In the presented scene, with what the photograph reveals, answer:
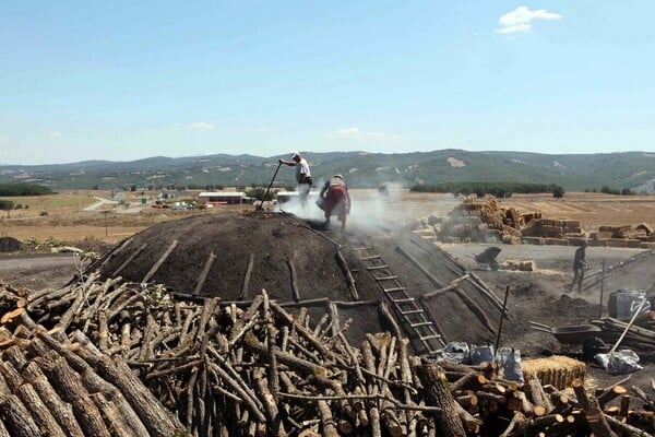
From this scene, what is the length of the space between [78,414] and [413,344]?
7422mm

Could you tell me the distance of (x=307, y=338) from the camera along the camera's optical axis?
10.5 m

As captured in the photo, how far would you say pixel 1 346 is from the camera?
950 cm

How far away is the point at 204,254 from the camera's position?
14727 millimetres

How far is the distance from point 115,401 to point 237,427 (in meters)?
1.85

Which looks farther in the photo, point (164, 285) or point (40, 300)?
point (164, 285)

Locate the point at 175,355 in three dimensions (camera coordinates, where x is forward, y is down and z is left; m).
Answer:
(9.70, 2.18, 2.43)

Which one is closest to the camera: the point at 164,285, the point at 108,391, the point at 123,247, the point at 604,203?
the point at 108,391

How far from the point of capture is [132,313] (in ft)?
38.4

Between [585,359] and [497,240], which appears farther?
[497,240]

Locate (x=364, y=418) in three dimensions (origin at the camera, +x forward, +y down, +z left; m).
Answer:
(8.61, 2.83, -0.52)

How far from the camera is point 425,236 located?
41.0m

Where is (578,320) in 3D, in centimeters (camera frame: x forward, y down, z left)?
(1709, 287, -703)

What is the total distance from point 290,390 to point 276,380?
0.26 metres

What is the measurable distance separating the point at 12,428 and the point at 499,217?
129 ft

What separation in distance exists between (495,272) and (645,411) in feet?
54.0

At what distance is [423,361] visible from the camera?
9.55 meters

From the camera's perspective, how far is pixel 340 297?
44.6 feet

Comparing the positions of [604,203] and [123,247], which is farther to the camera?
[604,203]

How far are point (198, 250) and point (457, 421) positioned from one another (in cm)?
834

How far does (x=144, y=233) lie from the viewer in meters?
17.3

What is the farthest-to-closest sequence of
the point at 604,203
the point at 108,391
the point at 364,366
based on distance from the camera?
the point at 604,203 → the point at 364,366 → the point at 108,391

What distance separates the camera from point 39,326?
1034cm
